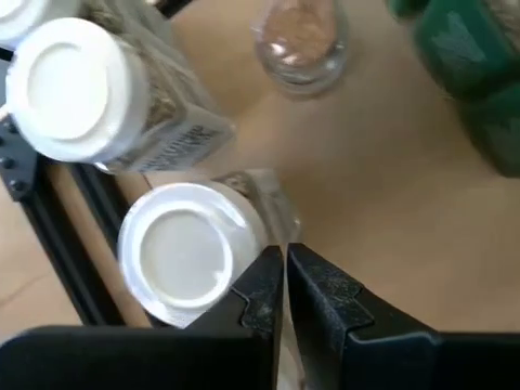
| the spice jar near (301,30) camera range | 13.8cm |
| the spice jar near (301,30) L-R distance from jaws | right by 1.1cm |
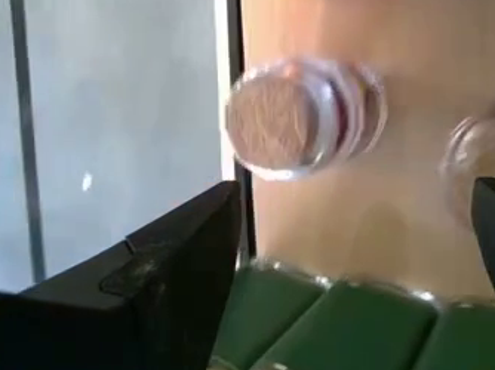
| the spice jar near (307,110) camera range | 14.0cm |
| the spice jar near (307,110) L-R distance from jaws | left by 1.3cm |
